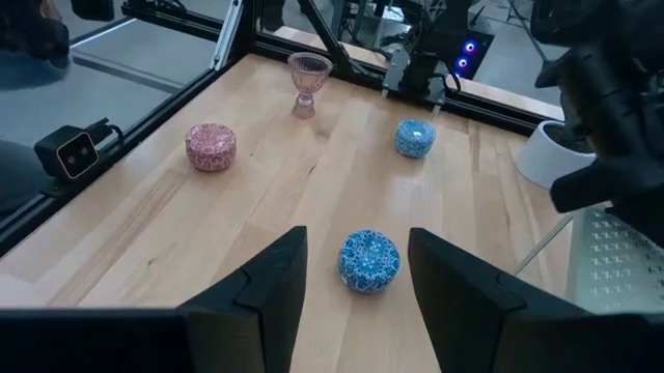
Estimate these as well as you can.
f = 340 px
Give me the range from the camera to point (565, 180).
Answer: approximately 0.266 metres
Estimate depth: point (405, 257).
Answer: approximately 0.397 metres
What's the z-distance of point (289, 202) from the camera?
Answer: approximately 0.425 metres
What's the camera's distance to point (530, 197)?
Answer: approximately 0.523 metres
